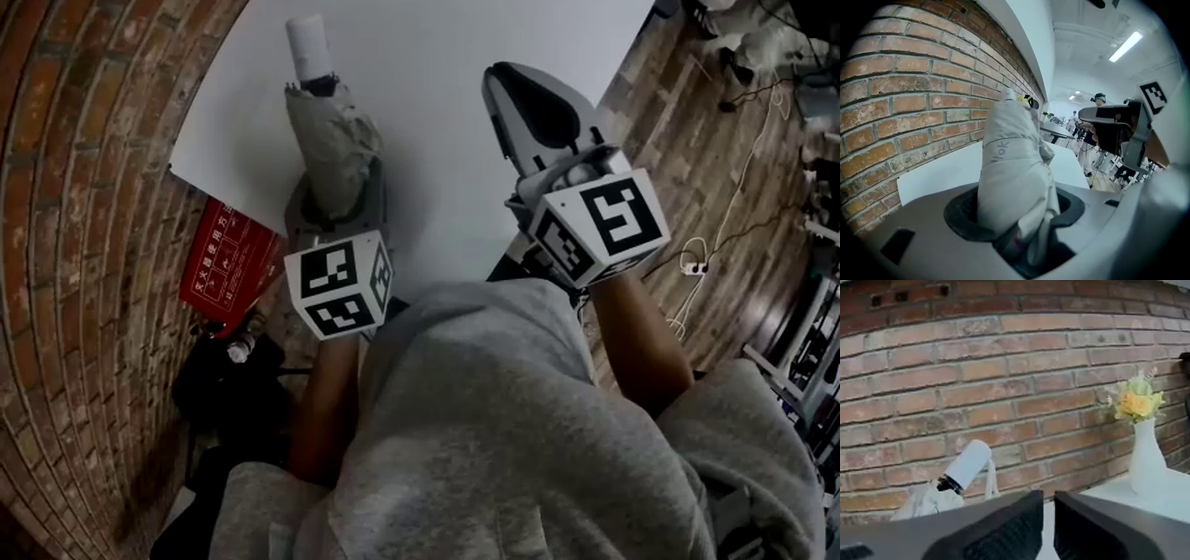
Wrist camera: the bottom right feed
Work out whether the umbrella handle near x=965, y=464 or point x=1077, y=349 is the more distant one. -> point x=1077, y=349
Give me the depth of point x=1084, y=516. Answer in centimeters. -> 7.8
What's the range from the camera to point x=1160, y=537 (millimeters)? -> 55
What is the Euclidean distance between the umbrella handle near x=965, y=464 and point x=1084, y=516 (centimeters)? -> 17.9
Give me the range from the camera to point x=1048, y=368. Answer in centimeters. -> 52.3
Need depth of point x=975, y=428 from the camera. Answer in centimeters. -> 50.9
